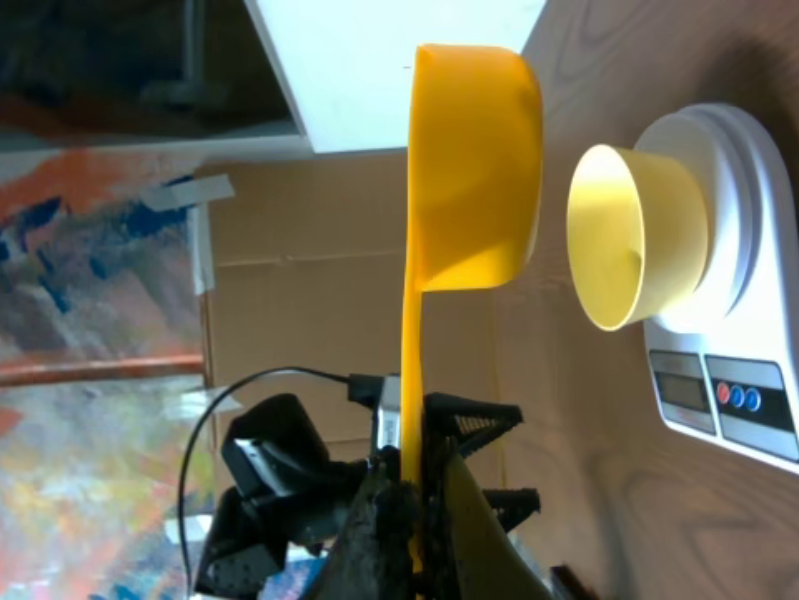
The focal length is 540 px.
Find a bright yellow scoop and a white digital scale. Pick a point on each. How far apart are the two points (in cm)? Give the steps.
Bright yellow scoop: pixel (485, 194), depth ≈ 10.6 cm
White digital scale: pixel (729, 350), depth ≈ 32.3 cm
Offset across the image ≈ 18.9 cm
Depth offset = 32.3 − 10.6 = 21.7 cm
Straight-line distance = √(offset across the image² + depth offset²) = √(18.9² + 21.7²) = 28.8 cm
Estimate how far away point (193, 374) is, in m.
1.126
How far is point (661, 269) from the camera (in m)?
0.298
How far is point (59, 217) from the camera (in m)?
1.124
